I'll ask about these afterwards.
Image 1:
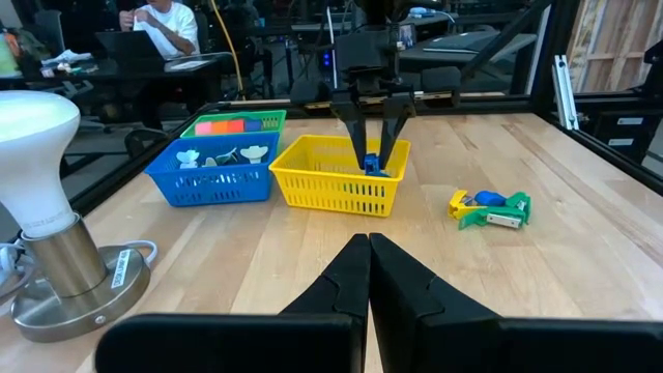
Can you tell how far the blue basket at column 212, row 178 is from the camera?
I'd say 15.8 inches.
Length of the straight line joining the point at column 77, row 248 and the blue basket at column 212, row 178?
My estimate is 6.4 inches.
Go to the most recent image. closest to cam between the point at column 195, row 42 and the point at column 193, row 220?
I'd say the point at column 193, row 220.
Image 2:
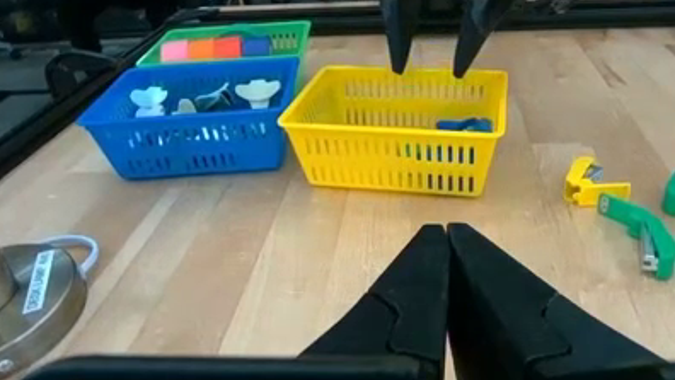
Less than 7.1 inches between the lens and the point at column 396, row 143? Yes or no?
no
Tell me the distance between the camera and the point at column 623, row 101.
Somewhere near 18.7 inches.
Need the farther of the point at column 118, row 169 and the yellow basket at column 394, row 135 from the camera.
The point at column 118, row 169, by depth.
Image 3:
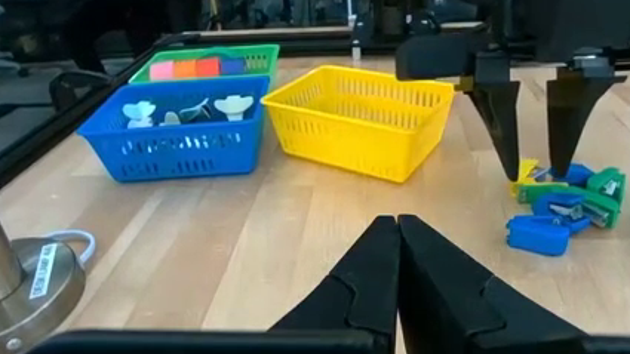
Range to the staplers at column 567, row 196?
It's about 13.0 inches away.
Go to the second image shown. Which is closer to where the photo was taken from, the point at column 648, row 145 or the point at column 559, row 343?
Pretty sure it's the point at column 559, row 343.
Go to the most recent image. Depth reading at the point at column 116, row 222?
That's 15.3 inches.
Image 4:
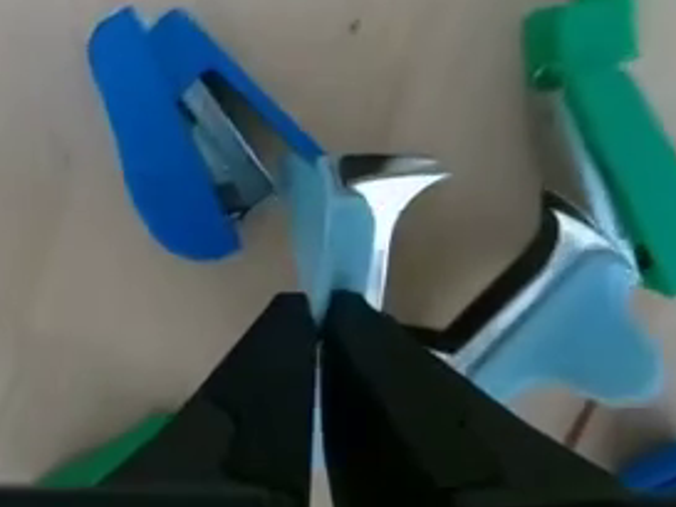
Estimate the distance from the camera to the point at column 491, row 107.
Approximately 5.0 inches.
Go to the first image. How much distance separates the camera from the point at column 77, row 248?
The depth is 10.3 inches.
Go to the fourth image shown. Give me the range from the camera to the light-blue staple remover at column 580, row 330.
Around 5.0 inches.
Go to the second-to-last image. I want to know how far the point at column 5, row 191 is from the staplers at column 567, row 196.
Best guess: 18.5 inches.
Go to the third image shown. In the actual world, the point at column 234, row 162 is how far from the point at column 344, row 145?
They're about 3.9 inches apart.
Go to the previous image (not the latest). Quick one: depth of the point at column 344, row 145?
Approximately 16.0 inches.
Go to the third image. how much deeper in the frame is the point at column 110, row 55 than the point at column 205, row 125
I'd say 87.4 inches.
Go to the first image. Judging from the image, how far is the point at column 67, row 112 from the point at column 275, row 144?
The distance is about 10.1 inches.
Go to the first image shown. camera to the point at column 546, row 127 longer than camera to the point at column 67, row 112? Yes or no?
yes
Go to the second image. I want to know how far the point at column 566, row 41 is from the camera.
I'd say 24.7 inches.
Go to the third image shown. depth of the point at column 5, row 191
Somewhere near 17.6 inches.
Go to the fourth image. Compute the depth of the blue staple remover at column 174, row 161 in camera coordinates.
I'd say 4.3 inches.
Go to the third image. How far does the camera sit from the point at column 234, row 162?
16.8 inches or so.
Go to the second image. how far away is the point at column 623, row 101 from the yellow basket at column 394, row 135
My estimate is 10.1 inches.
